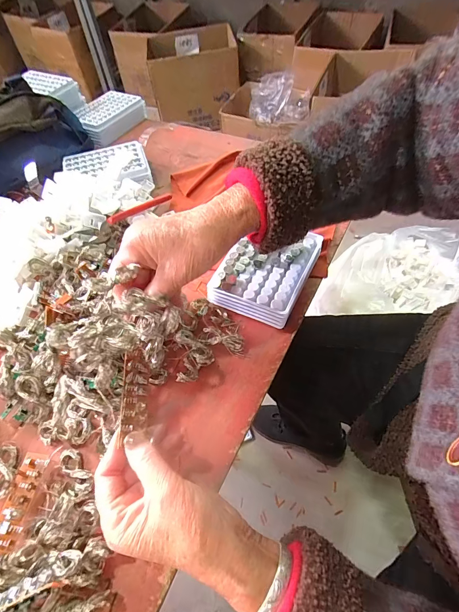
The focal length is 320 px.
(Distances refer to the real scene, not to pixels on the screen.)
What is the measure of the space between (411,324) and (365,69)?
134.1 cm

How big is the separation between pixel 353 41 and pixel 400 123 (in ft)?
5.93

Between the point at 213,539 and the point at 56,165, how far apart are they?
577mm

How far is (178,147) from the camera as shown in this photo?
0.60 m

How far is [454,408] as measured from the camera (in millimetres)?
225

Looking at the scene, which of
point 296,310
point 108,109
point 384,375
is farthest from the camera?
point 108,109

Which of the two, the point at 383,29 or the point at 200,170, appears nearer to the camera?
the point at 200,170

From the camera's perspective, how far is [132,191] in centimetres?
48.7

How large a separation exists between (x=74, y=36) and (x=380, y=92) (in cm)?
194.9

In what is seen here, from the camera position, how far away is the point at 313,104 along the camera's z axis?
1130 millimetres

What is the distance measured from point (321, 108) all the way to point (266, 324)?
1.03m

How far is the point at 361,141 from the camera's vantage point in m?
0.28

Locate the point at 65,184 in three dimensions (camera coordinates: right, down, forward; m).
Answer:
(-0.228, -0.163, 0.464)

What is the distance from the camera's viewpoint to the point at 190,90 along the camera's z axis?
57.19 inches

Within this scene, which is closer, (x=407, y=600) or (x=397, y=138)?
(x=407, y=600)

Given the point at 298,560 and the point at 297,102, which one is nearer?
the point at 298,560

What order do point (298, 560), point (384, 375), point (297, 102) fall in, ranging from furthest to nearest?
1. point (297, 102)
2. point (384, 375)
3. point (298, 560)

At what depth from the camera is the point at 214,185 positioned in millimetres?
522

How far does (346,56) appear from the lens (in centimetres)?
129.6

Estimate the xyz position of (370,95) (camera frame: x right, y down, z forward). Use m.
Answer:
(0.115, -0.168, 0.287)

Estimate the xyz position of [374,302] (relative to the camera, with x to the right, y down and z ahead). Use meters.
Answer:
(0.335, -0.002, 0.769)

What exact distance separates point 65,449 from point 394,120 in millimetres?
400

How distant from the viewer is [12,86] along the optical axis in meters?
0.54
